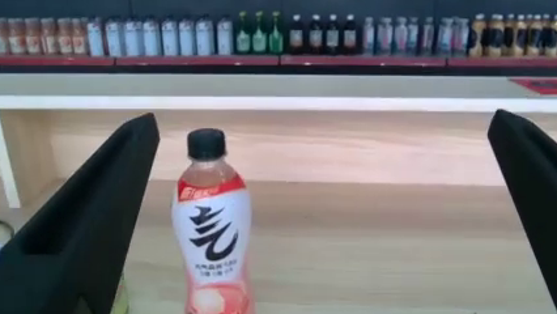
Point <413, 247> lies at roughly 20.4 inches from the camera.
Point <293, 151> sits 26.6 inches from the camera.
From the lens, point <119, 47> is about 81.1 inches away.
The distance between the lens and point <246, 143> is 26.7 inches.
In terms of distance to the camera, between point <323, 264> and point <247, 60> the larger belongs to point <247, 60>.
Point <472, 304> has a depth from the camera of 16.9 inches.
